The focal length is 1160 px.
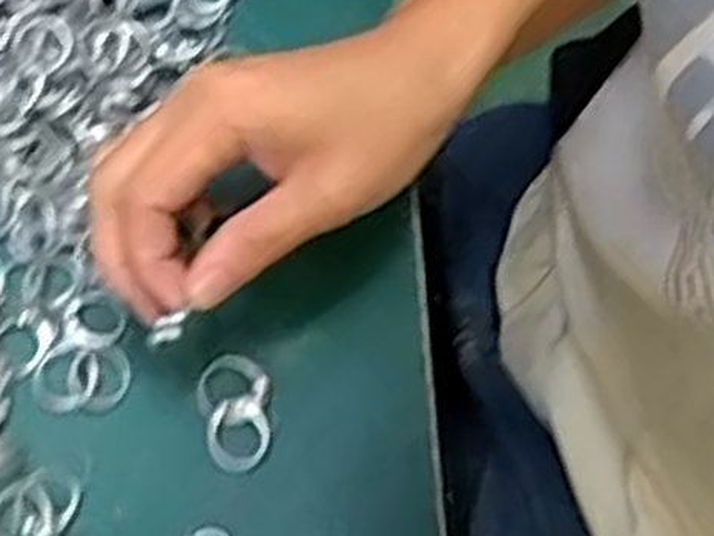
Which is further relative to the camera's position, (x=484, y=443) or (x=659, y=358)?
(x=484, y=443)

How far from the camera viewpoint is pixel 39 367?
39.2 cm

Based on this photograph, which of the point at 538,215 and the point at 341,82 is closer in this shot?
the point at 341,82

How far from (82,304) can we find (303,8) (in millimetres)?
152

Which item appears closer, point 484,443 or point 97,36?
point 97,36

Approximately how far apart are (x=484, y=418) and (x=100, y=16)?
0.761ft

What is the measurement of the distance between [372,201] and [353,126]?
0.026 meters

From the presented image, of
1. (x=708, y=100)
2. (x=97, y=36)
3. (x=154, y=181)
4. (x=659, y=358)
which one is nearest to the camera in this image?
(x=708, y=100)

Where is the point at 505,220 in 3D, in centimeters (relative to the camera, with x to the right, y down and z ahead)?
(6.9, -2.2, 53.5)

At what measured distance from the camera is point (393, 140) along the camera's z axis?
1.142 ft

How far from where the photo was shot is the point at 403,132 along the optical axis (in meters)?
0.349

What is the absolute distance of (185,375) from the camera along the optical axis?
0.398 metres

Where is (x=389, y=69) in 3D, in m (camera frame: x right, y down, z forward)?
(0.010, -0.060, 0.352)

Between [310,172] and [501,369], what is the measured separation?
0.669 feet

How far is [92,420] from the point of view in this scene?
386mm

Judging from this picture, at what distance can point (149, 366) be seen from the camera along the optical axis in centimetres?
39.7

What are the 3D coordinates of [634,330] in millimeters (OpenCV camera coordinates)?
(96, 22, 401)

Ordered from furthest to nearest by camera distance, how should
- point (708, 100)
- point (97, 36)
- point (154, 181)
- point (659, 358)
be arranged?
point (97, 36), point (659, 358), point (154, 181), point (708, 100)

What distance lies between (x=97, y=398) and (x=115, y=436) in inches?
0.56

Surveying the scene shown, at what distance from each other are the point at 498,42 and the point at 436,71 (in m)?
0.026

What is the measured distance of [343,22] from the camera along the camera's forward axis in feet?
1.526

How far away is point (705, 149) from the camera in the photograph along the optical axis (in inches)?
10.98

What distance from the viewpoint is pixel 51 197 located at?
406 mm
